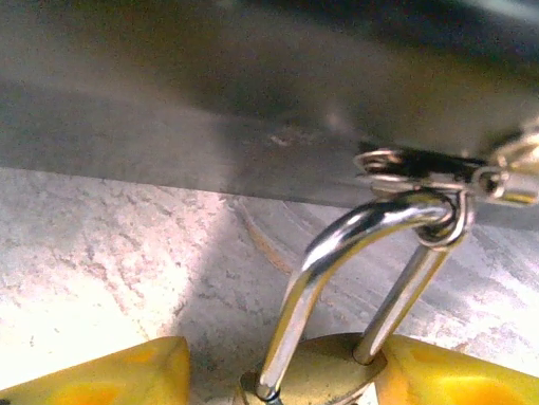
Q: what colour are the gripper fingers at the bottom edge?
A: They're yellow, with some orange patches.
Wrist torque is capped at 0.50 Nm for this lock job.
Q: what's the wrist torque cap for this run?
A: The wrist torque cap is 0.50 Nm.
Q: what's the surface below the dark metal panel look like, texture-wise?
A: It's pale and mottled, with irregular streaks and speckles.
Q: fingers to the padlock at pixel [303, 391] how far
Reply in plain English.
A: Straight-line range from the fingertips to the padlock at pixel [303, 391]: 1.1 cm.
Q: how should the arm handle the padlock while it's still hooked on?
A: Hold the body, don't yank it
